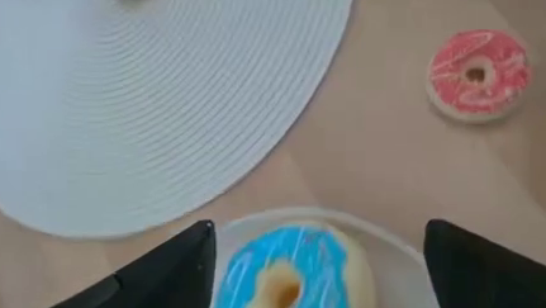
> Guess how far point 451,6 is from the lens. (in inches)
Somewhere near 9.2 in.
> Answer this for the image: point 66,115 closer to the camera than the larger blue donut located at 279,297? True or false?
false
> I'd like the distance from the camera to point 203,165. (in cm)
It's 26.3 cm away.
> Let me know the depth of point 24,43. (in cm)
Approximately 34.5 cm.
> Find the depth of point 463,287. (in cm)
Approximately 8.6 cm.
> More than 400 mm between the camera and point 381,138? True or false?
false
